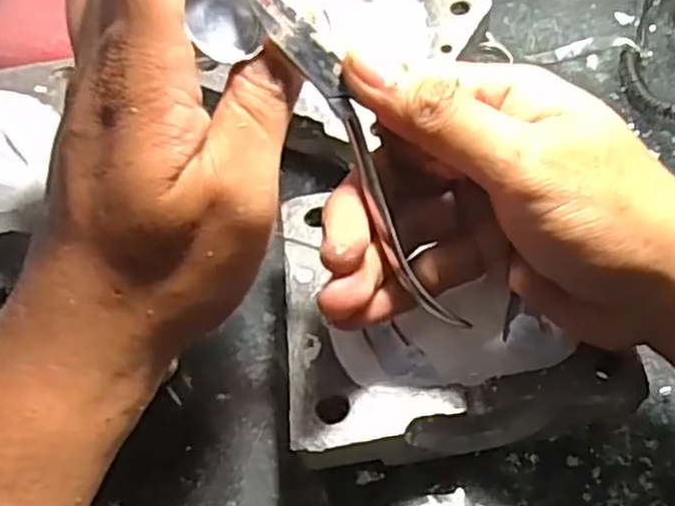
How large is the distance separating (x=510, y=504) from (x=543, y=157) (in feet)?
0.458

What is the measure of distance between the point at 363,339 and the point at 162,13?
0.426ft

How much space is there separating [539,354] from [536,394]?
0.016 meters

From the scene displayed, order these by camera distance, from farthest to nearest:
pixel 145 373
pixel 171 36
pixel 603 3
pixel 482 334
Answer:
pixel 603 3 → pixel 482 334 → pixel 145 373 → pixel 171 36

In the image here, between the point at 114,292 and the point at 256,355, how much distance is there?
4.07 inches

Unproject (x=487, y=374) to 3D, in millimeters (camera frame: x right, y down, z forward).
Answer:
(55, 45, 248)

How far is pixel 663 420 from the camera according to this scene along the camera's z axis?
269 mm

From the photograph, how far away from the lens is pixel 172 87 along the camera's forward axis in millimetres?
209

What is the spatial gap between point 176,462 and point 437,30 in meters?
0.240

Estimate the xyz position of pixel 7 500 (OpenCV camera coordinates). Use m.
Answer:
(-0.086, 0.067, 0.212)

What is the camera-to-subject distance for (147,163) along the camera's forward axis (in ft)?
0.682

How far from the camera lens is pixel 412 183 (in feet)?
0.778

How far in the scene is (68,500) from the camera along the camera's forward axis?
22.1 centimetres

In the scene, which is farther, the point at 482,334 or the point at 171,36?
the point at 482,334

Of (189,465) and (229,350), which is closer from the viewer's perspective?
(189,465)

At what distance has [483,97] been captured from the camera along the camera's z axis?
0.722 feet

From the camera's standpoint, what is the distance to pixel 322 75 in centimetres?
21.8

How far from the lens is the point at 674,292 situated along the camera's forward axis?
0.637 ft

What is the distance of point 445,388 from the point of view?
246 millimetres

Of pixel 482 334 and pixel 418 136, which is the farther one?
pixel 482 334

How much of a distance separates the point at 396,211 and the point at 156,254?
0.076 m

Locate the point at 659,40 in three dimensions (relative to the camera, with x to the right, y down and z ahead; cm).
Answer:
(21.6, -14.3, 43.7)

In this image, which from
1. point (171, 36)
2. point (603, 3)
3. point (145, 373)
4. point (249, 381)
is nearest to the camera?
point (171, 36)
